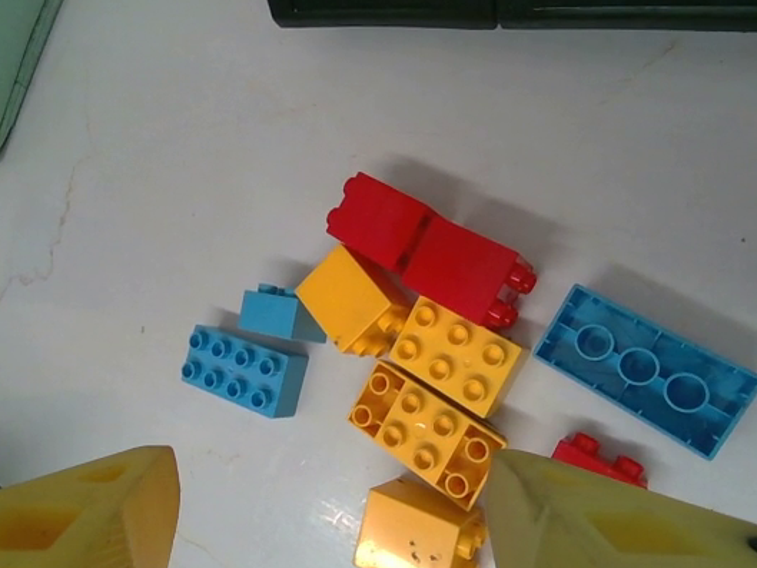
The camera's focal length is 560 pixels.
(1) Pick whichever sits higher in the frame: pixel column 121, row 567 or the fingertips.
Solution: the fingertips
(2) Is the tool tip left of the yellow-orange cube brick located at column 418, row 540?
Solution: yes
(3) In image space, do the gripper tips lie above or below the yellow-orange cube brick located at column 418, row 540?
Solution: above
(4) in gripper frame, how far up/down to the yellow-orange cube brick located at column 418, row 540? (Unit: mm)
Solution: down 113
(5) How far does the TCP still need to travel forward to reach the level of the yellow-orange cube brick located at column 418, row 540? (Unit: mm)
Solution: 76
